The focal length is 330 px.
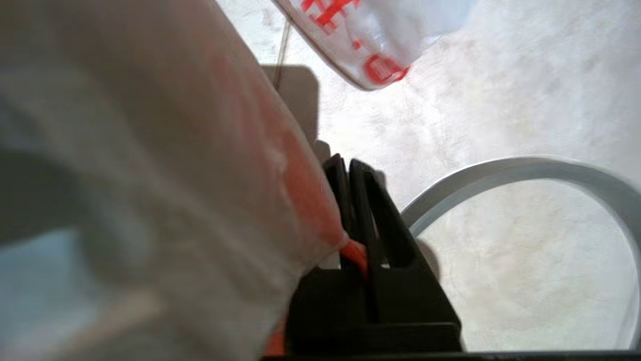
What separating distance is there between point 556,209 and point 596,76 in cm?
9.3

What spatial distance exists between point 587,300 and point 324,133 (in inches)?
9.56

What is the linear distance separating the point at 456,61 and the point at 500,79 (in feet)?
0.109

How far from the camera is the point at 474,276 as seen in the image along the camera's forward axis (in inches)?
9.18

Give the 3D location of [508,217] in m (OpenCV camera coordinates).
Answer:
(0.131, 0.026, 0.225)

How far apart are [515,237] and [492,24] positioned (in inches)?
5.68

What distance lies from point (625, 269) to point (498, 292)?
0.104m

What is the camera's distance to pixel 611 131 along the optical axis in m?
0.224

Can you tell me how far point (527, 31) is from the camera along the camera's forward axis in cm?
20.2

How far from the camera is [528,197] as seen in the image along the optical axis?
0.731 feet

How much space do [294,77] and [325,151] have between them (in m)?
0.047

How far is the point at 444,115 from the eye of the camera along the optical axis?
20.6cm

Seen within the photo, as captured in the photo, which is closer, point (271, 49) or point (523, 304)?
point (271, 49)

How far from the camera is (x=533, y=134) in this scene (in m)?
0.216

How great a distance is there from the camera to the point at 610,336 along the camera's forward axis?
0.253 meters

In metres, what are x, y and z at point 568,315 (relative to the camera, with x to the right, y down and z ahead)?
(0.193, 0.105, 0.249)

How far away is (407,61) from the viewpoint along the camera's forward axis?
7.53 inches

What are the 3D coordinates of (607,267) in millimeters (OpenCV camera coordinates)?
(219, 66, 244)

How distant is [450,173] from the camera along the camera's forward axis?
0.213m

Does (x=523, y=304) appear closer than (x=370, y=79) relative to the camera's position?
No
